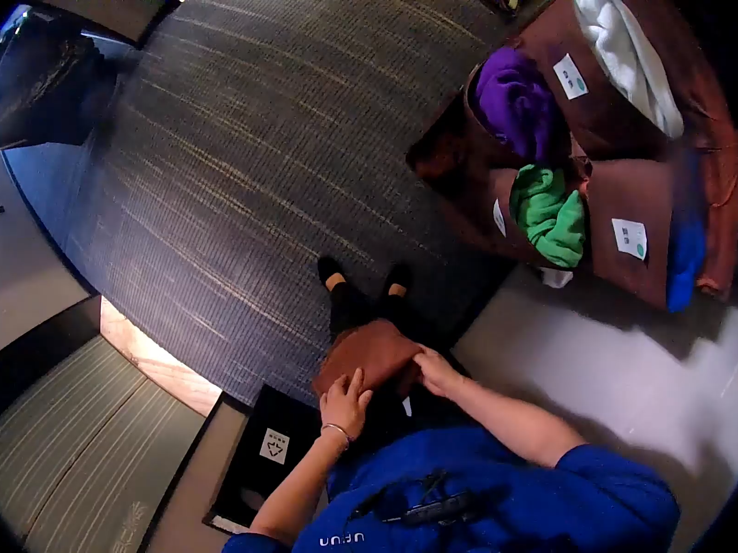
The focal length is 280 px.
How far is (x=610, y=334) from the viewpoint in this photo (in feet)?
2.16

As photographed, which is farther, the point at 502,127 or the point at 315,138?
the point at 315,138

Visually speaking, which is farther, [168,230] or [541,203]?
[168,230]

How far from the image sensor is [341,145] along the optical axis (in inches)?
36.46

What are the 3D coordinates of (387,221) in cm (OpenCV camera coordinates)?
(6.6, -19.7, 100.3)

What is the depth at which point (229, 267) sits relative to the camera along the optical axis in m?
1.04

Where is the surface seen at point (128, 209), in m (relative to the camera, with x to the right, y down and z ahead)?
(-1.117, -0.309, 0.941)

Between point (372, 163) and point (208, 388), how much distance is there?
1304 mm

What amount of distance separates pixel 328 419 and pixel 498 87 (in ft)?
1.84

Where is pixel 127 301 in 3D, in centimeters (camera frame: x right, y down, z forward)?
(-120.8, 13.2, 103.4)

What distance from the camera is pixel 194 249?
3.333 feet

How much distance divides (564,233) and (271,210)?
927 mm

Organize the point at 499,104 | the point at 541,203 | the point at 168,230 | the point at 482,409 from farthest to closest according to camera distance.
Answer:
the point at 168,230 > the point at 482,409 > the point at 541,203 > the point at 499,104

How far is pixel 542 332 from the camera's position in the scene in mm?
835

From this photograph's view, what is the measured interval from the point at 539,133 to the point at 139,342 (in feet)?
5.73

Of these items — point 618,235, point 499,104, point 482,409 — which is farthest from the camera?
point 482,409

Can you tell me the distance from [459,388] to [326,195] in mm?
784

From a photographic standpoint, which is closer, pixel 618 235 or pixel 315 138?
pixel 618 235

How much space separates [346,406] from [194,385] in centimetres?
118.5

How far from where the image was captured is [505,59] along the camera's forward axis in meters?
0.25

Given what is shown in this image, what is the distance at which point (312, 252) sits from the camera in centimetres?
102.7

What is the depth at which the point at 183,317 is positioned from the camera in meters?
1.08

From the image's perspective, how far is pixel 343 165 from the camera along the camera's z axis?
94.6 cm
